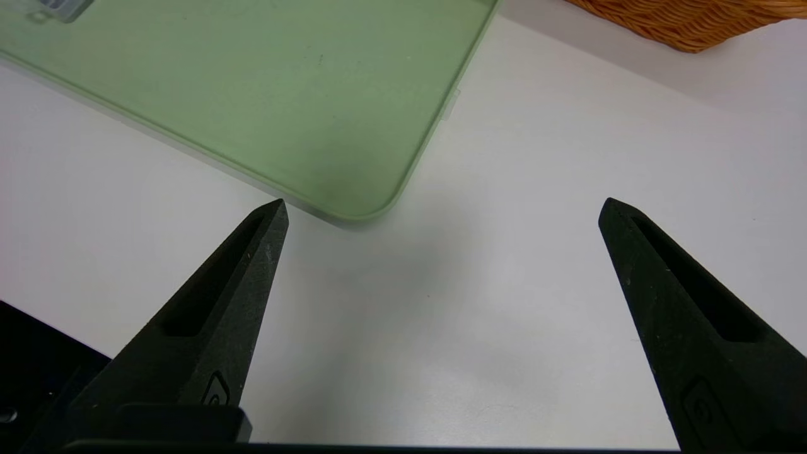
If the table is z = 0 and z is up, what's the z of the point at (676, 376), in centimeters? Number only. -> 19.9
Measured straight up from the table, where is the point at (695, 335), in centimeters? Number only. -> 20.6
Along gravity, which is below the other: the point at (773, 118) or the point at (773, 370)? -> point at (773, 118)
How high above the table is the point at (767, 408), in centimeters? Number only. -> 21.9
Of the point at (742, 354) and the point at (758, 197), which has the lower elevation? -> point at (758, 197)
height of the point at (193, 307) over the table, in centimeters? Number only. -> 19.7
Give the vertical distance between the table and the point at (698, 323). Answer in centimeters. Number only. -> 20.8
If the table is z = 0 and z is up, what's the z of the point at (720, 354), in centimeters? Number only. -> 21.2
